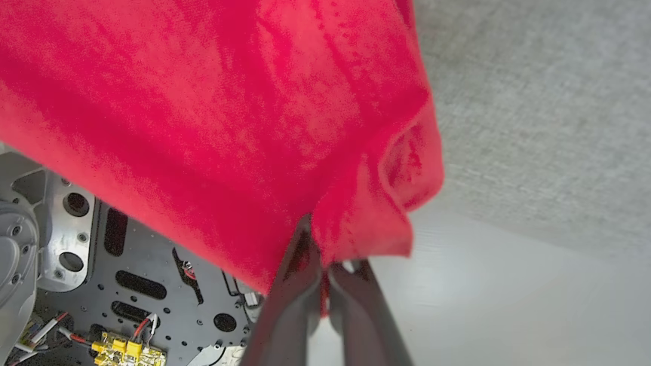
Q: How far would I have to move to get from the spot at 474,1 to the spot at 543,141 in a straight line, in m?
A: 0.048m
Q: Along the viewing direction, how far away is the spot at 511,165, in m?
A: 0.121m
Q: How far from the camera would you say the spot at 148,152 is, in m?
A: 0.126m
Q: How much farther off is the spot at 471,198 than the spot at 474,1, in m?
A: 0.022m
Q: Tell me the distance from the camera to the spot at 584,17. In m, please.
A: 0.101m
